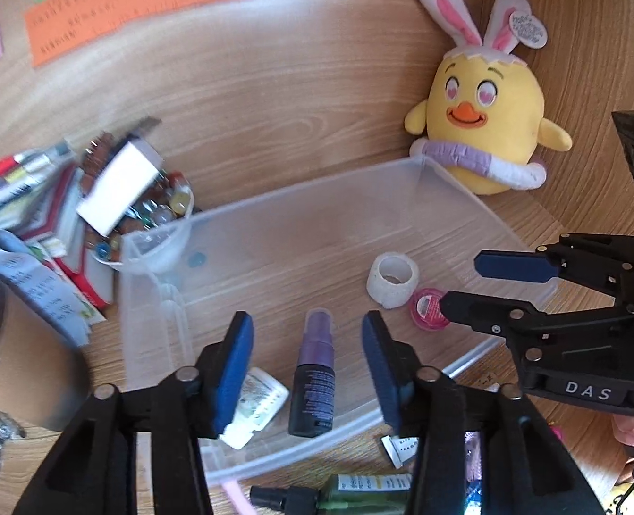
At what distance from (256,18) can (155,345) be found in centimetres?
27.5

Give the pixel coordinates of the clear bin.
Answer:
(446, 178)

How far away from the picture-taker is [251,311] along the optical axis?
0.725 ft

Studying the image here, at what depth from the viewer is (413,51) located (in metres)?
0.27

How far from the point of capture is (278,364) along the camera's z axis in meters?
0.19

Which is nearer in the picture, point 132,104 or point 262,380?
point 262,380

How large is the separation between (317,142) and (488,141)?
192mm

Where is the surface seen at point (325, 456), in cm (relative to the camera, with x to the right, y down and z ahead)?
(0.6, 12.7, 15.3)

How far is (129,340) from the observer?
121mm

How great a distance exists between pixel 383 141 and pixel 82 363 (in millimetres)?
419

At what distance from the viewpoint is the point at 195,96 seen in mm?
219

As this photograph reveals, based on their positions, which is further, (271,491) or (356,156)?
(356,156)

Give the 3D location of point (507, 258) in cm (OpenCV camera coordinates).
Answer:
(11.7, 0.2, 15.1)

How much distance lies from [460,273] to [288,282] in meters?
0.15

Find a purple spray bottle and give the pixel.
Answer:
(312, 377)

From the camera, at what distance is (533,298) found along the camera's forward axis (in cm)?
15.3

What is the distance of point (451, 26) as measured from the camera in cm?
22.7

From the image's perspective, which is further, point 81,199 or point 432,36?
point 432,36

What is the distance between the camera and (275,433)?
0.16 metres
